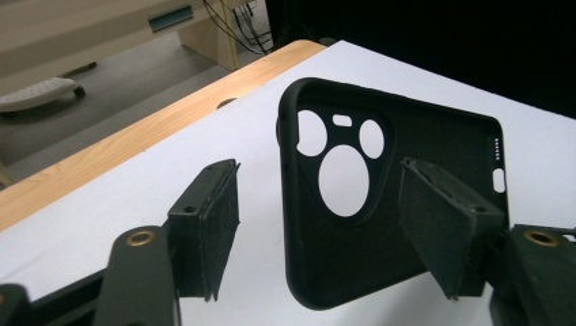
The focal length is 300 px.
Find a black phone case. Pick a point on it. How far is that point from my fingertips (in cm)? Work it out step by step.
Where the fingertips would meet: pixel (314, 182), depth: about 11.4 cm
Black phone case: pixel (351, 254), depth: about 11.0 cm
Ahead = object depth - fingertip depth = 11.0 - 11.4 = -0.4 cm
Right of the fingertips: about 1.4 cm
Down from the fingertips: about 2.7 cm
Distance = sqrt(ahead^2 + right^2 + down^2) = sqrt((-0.4)^2 + 1.4^2 + 2.7^2) = 3.1 cm
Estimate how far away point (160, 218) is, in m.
0.30
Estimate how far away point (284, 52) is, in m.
0.57
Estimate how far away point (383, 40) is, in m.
1.18
